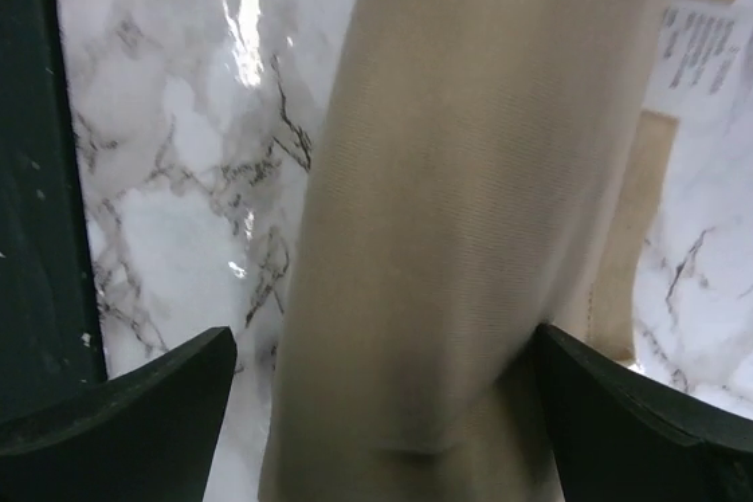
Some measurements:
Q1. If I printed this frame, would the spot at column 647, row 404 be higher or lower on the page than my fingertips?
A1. The spot at column 647, row 404 is lower in the frame.

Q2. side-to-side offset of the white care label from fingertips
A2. 9.7 cm to the right or so.

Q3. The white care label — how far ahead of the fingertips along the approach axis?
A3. 7.2 cm.

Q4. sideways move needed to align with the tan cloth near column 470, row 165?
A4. 1.9 cm to the right, more or less.

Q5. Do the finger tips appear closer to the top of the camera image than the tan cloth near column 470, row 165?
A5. No.

